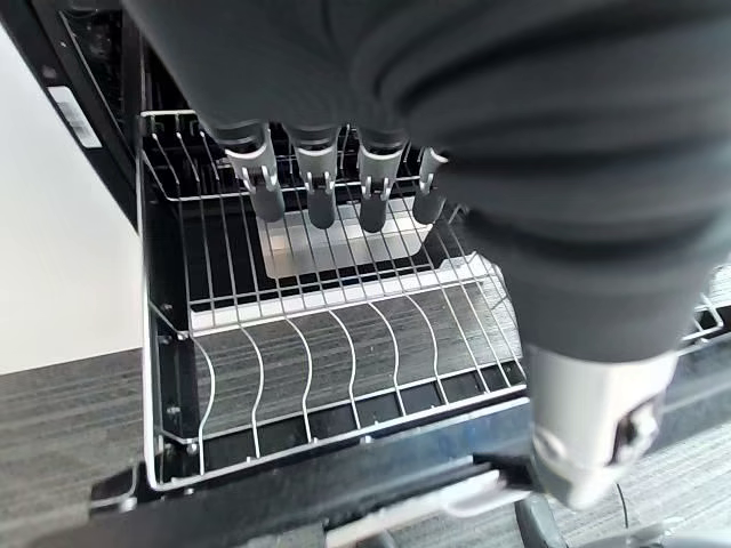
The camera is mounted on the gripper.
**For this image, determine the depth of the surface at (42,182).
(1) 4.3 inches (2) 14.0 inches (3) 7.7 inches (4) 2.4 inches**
(2)

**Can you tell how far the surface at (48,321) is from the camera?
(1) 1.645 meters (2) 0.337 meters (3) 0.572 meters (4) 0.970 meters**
(3)

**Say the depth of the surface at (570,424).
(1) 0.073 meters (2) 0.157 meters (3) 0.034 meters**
(1)

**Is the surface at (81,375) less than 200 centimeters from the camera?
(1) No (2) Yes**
(2)

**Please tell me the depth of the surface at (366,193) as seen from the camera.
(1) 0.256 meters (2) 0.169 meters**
(2)

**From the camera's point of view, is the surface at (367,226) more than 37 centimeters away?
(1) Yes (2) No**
(2)

